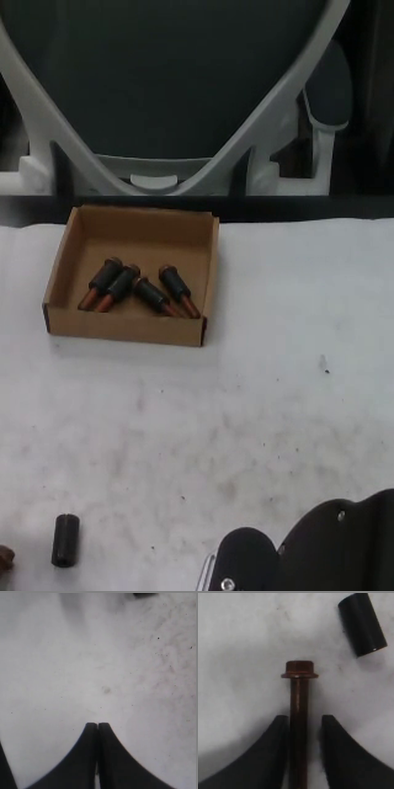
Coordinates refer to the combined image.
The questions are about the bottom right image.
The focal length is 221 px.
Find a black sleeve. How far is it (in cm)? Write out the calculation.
Pixel: (362, 623)
Edge pixels: (349, 596), (371, 652)
Size in the image = √((371 − 349)² + (652 − 596)²) = 60 px
True size ≈ 3.2 cm
Distance = focal length × true size / size in the image = 221 × 3.2 / 60 = 11.8 cm
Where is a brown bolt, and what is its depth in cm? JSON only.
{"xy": [299, 704], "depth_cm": 11.3}
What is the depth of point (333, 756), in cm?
8.9
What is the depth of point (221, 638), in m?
0.12
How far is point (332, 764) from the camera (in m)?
0.09
